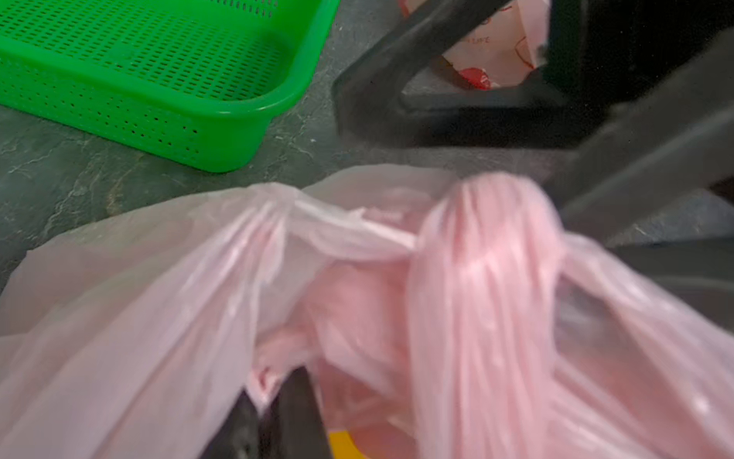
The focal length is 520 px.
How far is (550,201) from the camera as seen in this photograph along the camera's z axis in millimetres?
77

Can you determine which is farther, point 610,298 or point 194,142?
point 194,142

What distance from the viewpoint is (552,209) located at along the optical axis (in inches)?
3.01

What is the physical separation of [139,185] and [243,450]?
33.8 cm

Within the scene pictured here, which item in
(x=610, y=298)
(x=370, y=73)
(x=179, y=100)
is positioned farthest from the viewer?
(x=179, y=100)

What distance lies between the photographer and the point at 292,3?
493mm

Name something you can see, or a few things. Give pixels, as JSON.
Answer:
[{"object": "bag", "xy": [76, 361]}]

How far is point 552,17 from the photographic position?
0.421ft

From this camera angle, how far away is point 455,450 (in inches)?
3.23

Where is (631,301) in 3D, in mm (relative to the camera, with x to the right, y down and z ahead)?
(33, 8, 78)

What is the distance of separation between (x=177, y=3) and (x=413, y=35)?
488 mm

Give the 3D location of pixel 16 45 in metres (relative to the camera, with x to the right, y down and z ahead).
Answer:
(-0.229, -0.110, 0.290)

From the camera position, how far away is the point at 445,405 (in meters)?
0.08

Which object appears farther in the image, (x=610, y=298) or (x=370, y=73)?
(x=370, y=73)

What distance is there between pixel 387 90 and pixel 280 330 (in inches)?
1.96

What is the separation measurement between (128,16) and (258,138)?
23.8 cm

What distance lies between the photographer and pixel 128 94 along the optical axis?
11.84 inches

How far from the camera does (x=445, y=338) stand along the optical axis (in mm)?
78
